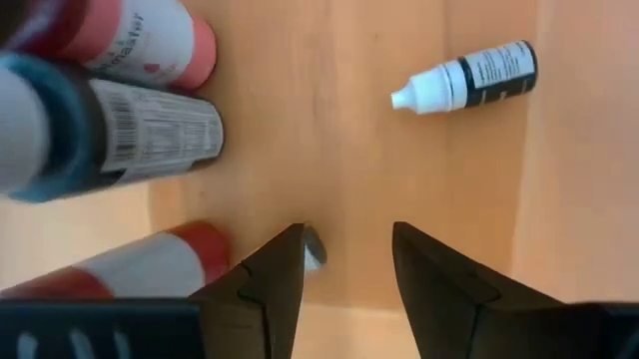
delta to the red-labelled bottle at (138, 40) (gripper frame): 6.4 cm left, 6.3 cm up, 0.6 cm forward
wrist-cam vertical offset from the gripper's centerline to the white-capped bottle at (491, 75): 5.2 cm up
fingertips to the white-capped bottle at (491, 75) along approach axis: 1.9 cm
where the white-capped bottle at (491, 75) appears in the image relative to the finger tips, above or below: above
